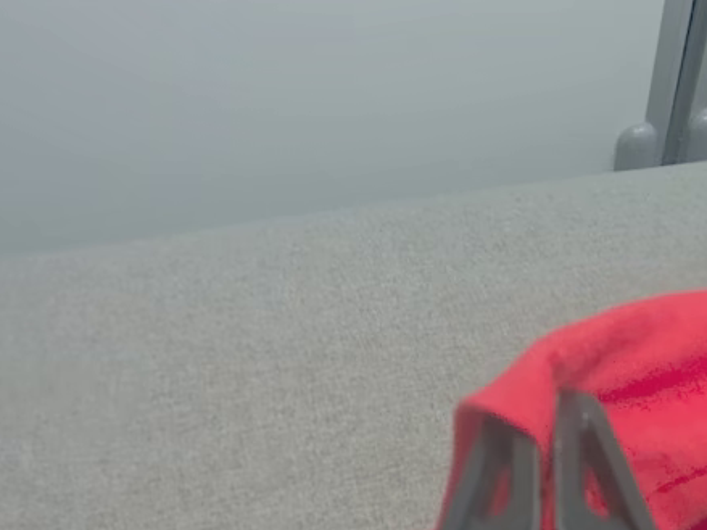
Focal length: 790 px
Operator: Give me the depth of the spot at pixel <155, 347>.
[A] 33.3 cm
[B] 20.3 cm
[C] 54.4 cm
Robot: A
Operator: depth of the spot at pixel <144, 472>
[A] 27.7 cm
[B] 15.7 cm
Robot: A
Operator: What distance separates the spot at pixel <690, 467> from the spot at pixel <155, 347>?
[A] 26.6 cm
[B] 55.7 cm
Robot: A
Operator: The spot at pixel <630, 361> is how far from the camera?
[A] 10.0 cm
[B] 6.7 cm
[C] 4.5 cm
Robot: A
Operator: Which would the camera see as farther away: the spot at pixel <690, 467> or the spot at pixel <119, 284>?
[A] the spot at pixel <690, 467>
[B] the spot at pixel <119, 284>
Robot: B
